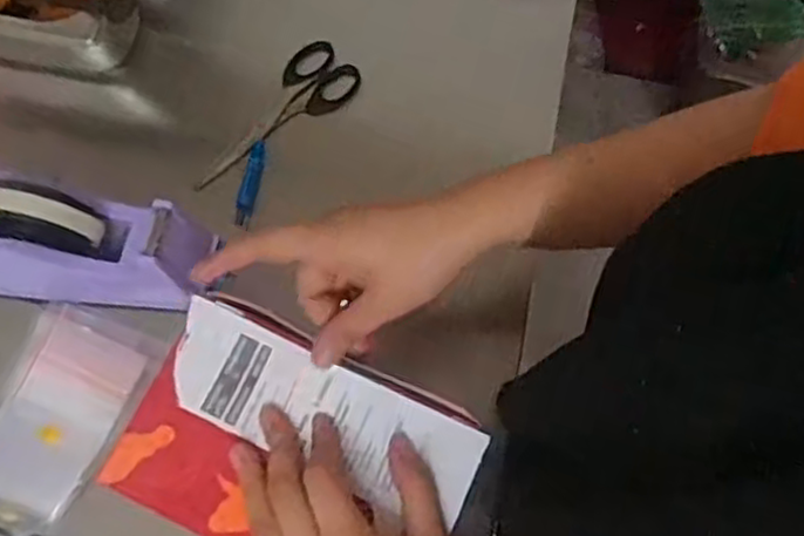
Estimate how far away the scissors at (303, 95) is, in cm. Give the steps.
Edges: (335, 50), (196, 190)
Physical size across the view: about 15.5 cm
Size in the image = sqrt((335 - 196)^2 + (190 - 50)^2) = 197 px
Focal length: about 780 px
Depth = focal length * physical size / size in the image = 780 * 15.5 / 197 = 61.4 cm
